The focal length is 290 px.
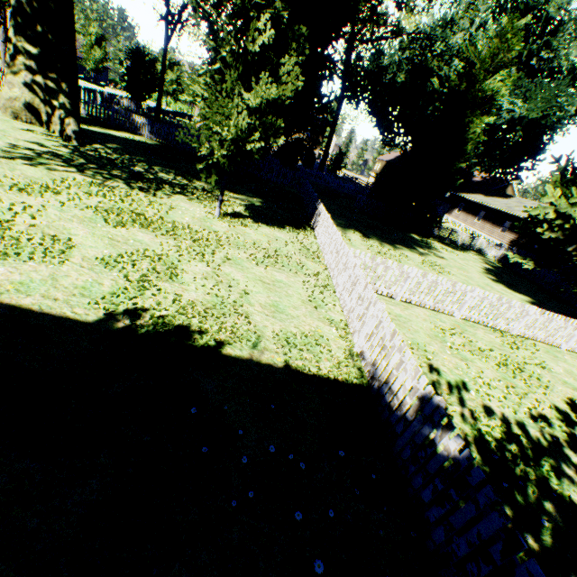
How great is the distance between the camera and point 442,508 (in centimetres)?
340

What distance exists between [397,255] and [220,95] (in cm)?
1148

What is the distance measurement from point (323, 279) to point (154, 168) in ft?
39.9

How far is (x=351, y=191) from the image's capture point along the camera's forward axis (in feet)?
120

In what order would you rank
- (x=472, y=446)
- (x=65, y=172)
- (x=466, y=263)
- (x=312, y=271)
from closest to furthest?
1. (x=472, y=446)
2. (x=312, y=271)
3. (x=65, y=172)
4. (x=466, y=263)

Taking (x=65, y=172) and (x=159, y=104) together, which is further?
(x=159, y=104)

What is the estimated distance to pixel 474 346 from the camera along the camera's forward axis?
9.02 m

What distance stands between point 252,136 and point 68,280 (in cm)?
717

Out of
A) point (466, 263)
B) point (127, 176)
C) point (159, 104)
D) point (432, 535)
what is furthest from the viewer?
point (159, 104)

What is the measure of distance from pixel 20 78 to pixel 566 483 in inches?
924

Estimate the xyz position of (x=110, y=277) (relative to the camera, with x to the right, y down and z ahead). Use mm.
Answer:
(-3718, -235, 6023)

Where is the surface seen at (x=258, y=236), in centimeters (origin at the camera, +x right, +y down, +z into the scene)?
(-118, -202, 1123)

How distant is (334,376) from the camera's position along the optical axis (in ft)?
18.4

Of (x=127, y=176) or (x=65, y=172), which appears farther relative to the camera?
(x=127, y=176)

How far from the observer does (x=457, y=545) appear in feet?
10.2

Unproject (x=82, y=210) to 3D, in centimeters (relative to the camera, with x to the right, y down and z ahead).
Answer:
(-586, -222, 820)

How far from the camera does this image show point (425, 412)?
406 centimetres

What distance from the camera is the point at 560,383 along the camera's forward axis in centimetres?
877

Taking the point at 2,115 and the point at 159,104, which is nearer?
the point at 2,115

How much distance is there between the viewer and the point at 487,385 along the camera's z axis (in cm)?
727

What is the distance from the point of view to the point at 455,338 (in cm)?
909

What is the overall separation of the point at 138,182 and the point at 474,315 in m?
14.7

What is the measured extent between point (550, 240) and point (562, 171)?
377cm
